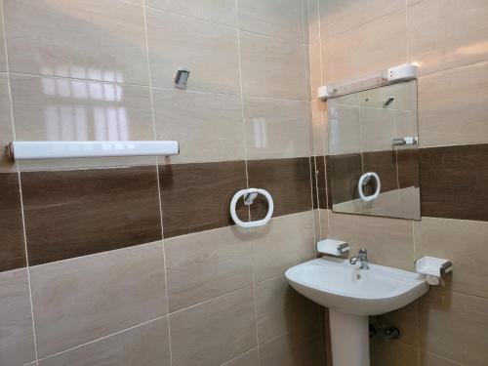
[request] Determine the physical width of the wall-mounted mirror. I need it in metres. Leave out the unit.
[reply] 0.40
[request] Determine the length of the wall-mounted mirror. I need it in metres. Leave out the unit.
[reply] 0.57
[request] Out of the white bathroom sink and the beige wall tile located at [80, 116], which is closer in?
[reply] beige wall tile
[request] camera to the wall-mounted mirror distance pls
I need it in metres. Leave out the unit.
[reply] 1.88
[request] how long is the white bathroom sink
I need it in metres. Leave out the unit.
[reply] 0.59
